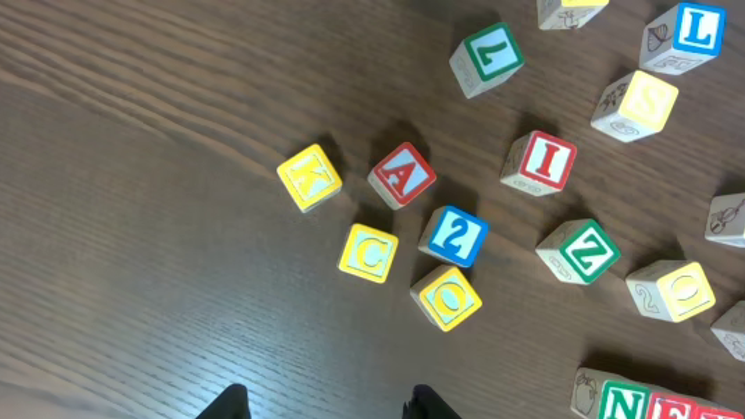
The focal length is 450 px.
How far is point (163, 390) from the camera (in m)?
0.301
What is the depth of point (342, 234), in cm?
30.3
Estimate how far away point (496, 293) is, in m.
0.305
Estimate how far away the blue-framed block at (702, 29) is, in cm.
27.2
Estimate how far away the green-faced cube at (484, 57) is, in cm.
27.3
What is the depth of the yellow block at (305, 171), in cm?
26.8
